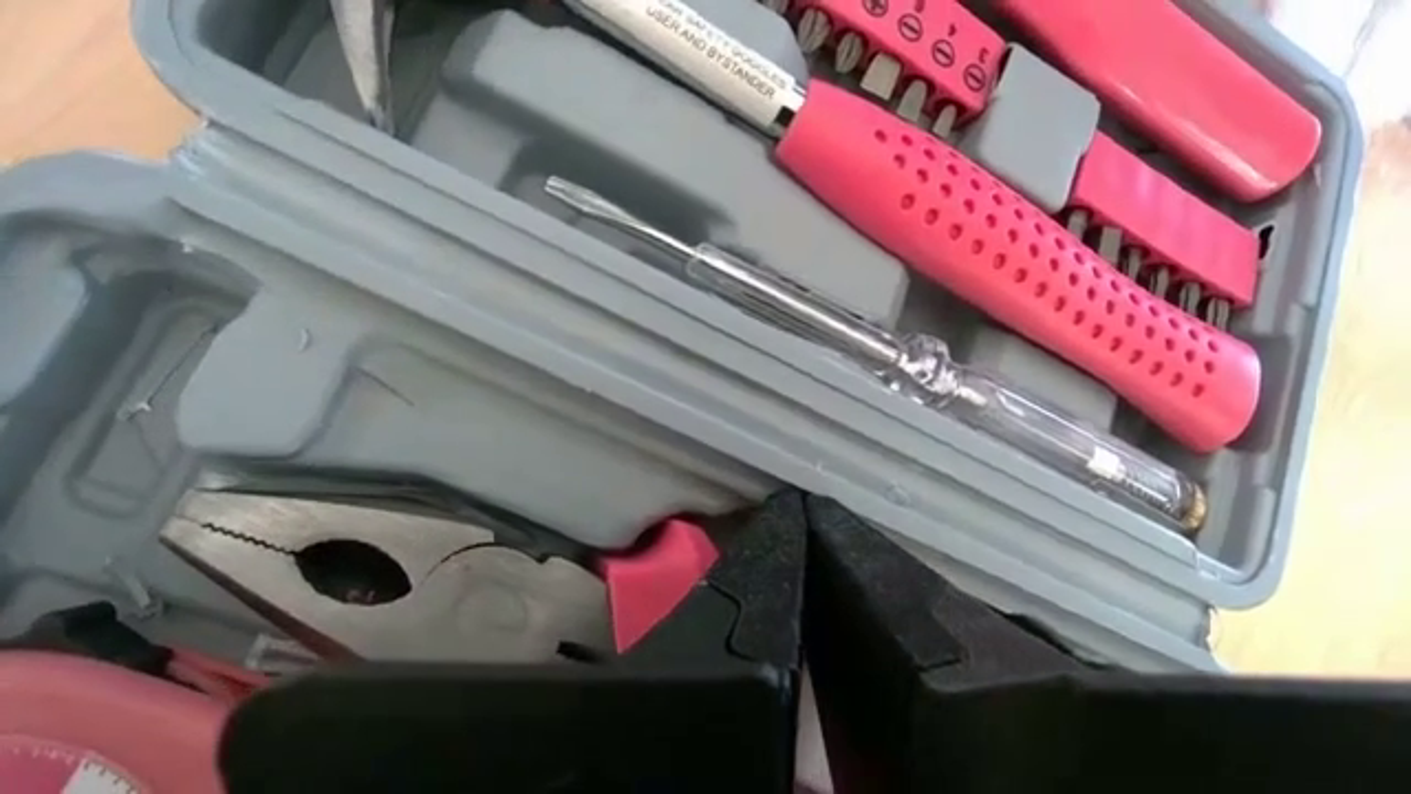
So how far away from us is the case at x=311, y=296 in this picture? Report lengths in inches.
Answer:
3.8 in.
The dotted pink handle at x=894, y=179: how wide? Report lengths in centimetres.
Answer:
2.0 cm.
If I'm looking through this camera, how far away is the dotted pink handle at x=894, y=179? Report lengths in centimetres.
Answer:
11.9 cm.
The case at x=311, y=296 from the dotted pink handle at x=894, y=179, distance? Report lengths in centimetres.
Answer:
9.1 cm.
